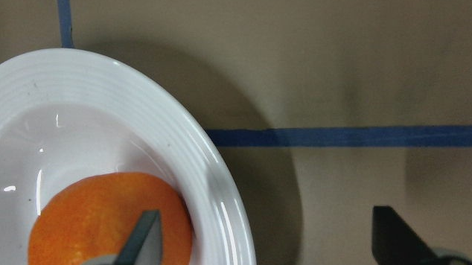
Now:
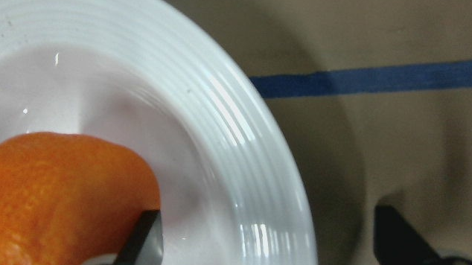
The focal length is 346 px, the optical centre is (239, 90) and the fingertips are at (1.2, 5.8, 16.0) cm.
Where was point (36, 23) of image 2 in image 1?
[55, 86]
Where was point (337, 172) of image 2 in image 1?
[282, 202]
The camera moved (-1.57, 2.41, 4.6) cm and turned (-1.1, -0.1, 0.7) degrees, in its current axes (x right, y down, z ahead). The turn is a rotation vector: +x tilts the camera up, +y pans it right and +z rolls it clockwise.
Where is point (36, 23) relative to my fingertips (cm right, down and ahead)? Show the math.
In image 1: (55, 86)
Lens distortion: small
With the camera's turn undone = (55, 86) rotated by (1.1, 0.1, -0.7) degrees = (56, 82)
Shift in y = 82 − 23 = 59 px
Pixels from centre = 82 − 90 = -8 px
Depth = (focal length × move down − pixels from centre × move ahead) / shift = (346 × 2.41 − (-8) × 4.6) / 59 = (833.86 − (-36.8)) / 59 = 870.66 / 59 = 14.8 cm
Right of the camera = (x − centre x) × depth / focal length = (36 − 239) × 14.8 / 346 = -8.7 cm
Down from the camera = (y − centre y) × depth / focal length = (23 − 90) × 14.8 / 346 = -2.9 cm
From the fingertips = (right, down, depth) − fingertips = (-8.7, -2.9, 14.8) − (1.2, 5.8, 16.0) = (-9.9, -8.7, -1.2) cm
Would the fingertips close on that exact spot? no
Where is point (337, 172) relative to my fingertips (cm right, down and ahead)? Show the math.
In image 1: (282, 202)
Lens distortion: small
With the camera's turn undone = (282, 202) rotated by (1.1, 0.1, -0.7) degrees = (284, 194)
Shift in x = 284 − 337 = -53 px
Pixels from centre = 284 − 239 = 45 px
Depth = (focal length × move right − pixels from centre × move ahead) / shift = (346 × (-1.57) − 45 × 4.6) / (-53) = (-543.22 − 207) / (-53) = -750.22 / (-53) = 14.2 cm
Right of the camera = (x − centre x) × depth / focal length = (337 − 239) × 14.2 / 346 = 4.0 cm
Down from the camera = (y − centre y) × depth / focal length = (172 − 90) × 14.2 / 346 = 3.4 cm
From the fingertips = (right, down, depth) − fingertips = (4.0, 3.4, 14.2) − (1.2, 5.8, 16.0) = (2.8, -2.4, -1.8) cm
Would the fingertips close on that exact spot? no
